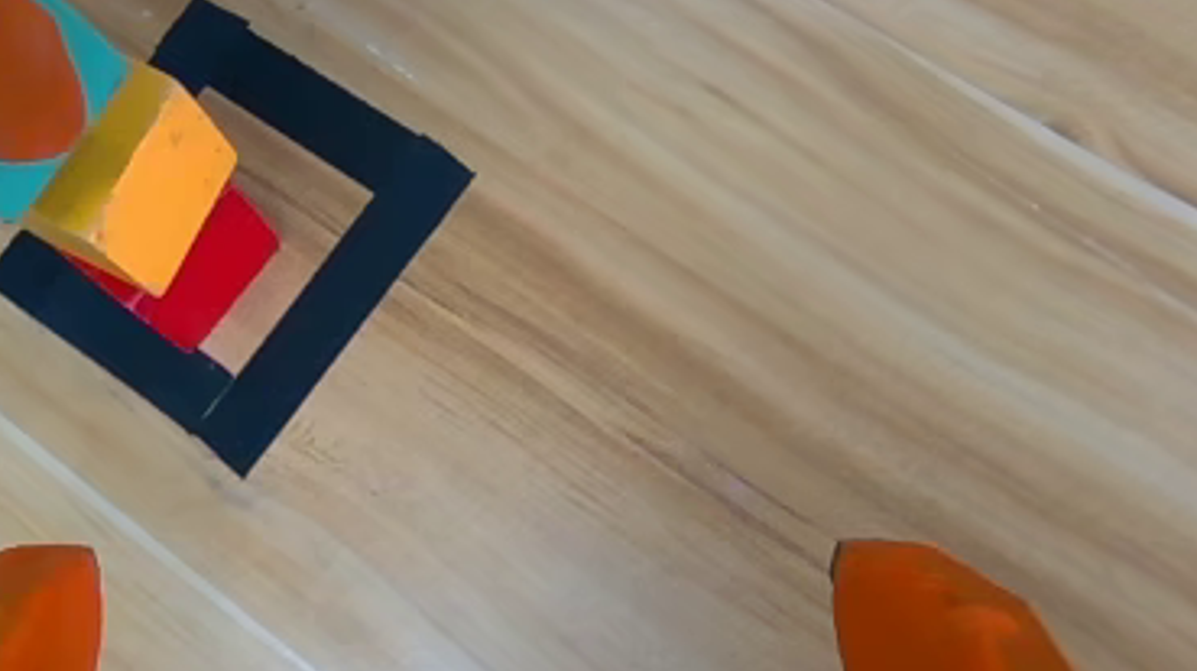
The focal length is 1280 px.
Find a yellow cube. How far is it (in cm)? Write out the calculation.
Position in the image: (128, 205)
Endpoints: (91, 261), (188, 96)
Size in the image = sqrt((188 - 91)^2 + (261 - 96)^2) = 191 px
True size ≈ 4.2 cm
Depth = focal length * true size / size in the image = 1280 * 4.2 / 191 = 28.1 cm
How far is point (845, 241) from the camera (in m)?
0.317
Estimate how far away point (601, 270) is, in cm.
32.9
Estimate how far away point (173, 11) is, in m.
0.367
